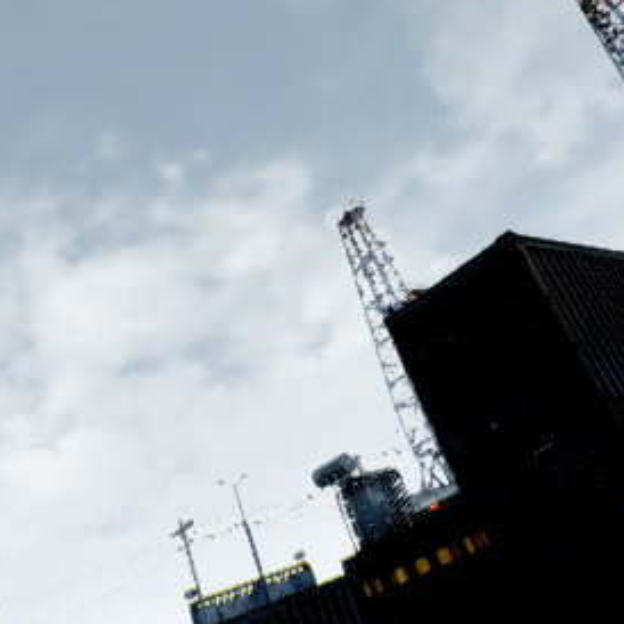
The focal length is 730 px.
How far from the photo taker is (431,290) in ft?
37.0

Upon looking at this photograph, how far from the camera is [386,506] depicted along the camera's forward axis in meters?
31.2

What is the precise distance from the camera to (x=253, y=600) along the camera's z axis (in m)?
54.5

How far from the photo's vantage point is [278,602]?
14496 mm

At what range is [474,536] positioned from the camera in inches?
357

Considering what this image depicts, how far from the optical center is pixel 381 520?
100ft
